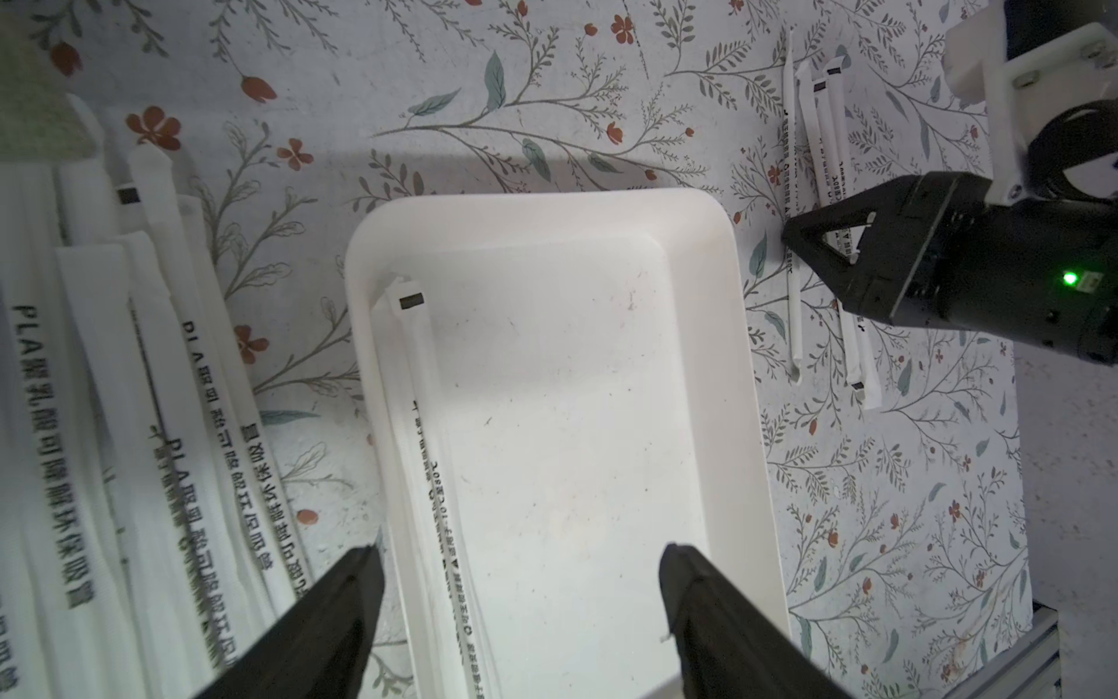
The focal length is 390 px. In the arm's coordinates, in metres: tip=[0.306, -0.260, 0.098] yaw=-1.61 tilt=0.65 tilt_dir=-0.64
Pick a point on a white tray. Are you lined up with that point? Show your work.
White tray: at (584, 292)
Going straight down, the gripper lands at: (458, 480)
Gap right in the picture ≈ 0.065 m
Gap up in the picture ≈ 0.082 m
Picture right, in the arm's axes = (cos(yaw), sin(yaw)) = (cos(-1.61), sin(-1.61)) = (-0.039, -0.999)
Picture up, in the arm's axes = (-sin(yaw), cos(yaw)) = (0.999, -0.039)
Move = gap right × picture right + gap up × picture up = 0.065 × (-0.039, -0.999) + 0.082 × (0.999, -0.039) = (0.079, -0.068) m
New position = tip + move = (0.306, -0.260) + (0.079, -0.068) = (0.385, -0.328) m
Distance to move = √(0.079² + (-0.068)²) = 0.104 m
Lined up (within 0.02 m)? 0.104 ≥ 0.02, so no
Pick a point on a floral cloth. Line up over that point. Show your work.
Floral cloth: at (316, 110)
Going straight down, the gripper lands at: (458, 480)
Gap right in the picture ≈ -0.058 m
Gap up in the picture ≈ 0.146 m
Picture right, in the arm's axes = (cos(yaw), sin(yaw)) = (cos(-1.61), sin(-1.61)) = (-0.039, -0.999)
Picture up, in the arm's axes = (-sin(yaw), cos(yaw)) = (0.999, -0.039)
Move = gap right × picture right + gap up × picture up = -0.058 × (-0.039, -0.999) + 0.146 × (0.999, -0.039) = (0.148, 0.052) m
New position = tip + move = (0.306, -0.260) + (0.148, 0.052) = (0.454, -0.208) m
Distance to move = √(0.148² + 0.052²) = 0.157 m
Lined up before moving (within 0.02 m)? 0.157 ≥ 0.02, so no
